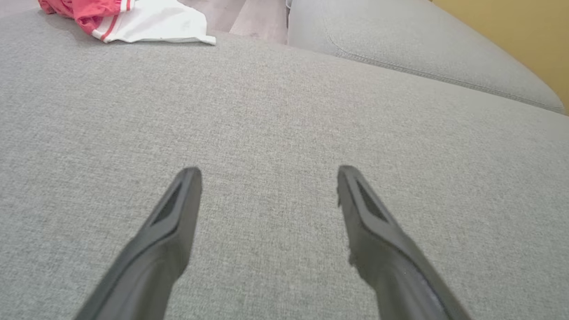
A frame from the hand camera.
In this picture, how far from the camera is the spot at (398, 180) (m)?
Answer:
The camera is 0.26 meters from the spot at (398, 180).
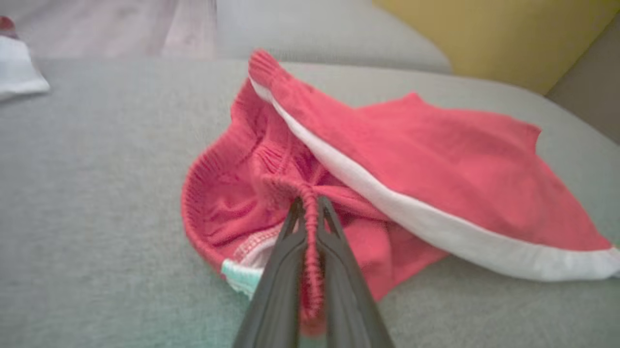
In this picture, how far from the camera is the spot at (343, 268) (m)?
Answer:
The camera is 0.07 meters from the spot at (343, 268).
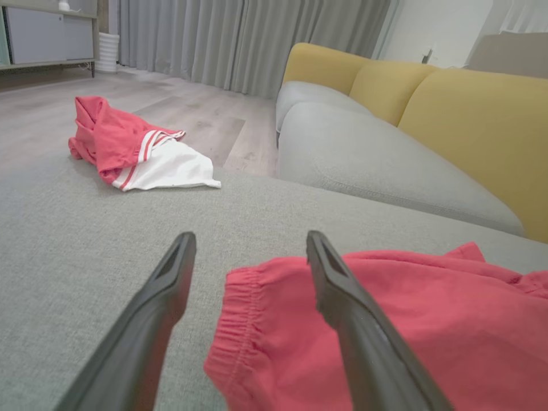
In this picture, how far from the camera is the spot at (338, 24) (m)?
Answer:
The camera is 3.28 meters from the spot at (338, 24).
